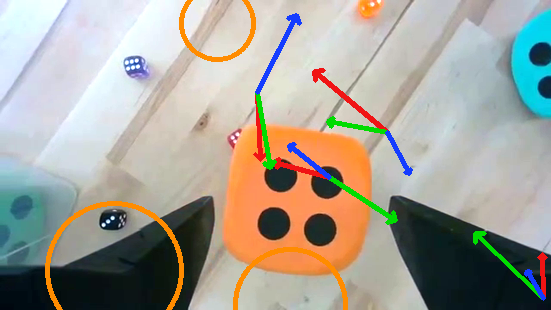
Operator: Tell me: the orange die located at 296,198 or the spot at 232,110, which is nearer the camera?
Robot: the orange die located at 296,198
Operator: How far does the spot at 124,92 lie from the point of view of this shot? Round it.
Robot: around 22 cm
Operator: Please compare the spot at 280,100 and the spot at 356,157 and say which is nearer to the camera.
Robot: the spot at 356,157
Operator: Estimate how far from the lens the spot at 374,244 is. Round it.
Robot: around 23 cm
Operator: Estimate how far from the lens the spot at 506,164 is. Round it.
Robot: around 23 cm
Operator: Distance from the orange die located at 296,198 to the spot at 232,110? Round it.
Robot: around 11 cm
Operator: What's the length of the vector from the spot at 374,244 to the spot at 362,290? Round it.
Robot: around 4 cm
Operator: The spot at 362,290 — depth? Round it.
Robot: around 23 cm
